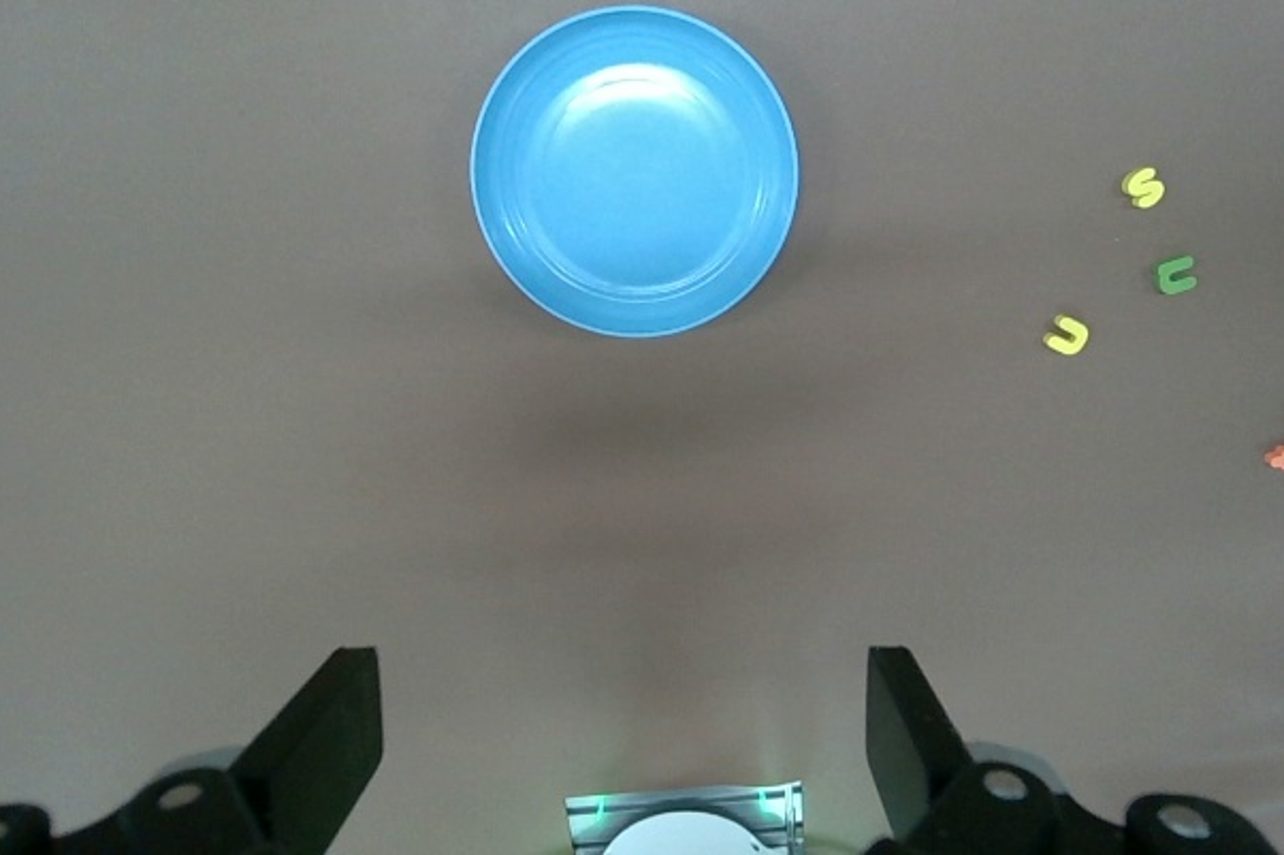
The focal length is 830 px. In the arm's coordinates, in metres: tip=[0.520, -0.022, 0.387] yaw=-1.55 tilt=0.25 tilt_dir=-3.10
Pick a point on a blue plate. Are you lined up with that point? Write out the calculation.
Blue plate: pixel (636, 169)
Spot straight below the gripper: (656, 248)
Gap right in the image ≈ -0.010 m
Gap up in the image ≈ 0.050 m
Image right, in the arm's axes = (cos(yaw), sin(yaw)) = (cos(-1.55), sin(-1.55)) = (0.021, -1.000)
Image up, in the arm's axes = (-sin(yaw), cos(yaw)) = (1.000, 0.021)
Move = gap right × image right + gap up × image up = -0.010 × (0.021, -1.000) + 0.050 × (1.000, 0.021) = (0.050, 0.011) m
Target = tip + move = (0.520, -0.022) + (0.050, 0.011) = (0.570, -0.011) m
Length of the move = √(0.050² + 0.011²) = 0.051 m
Lined up (within 0.02 m)? 0.051 ≥ 0.02, so no
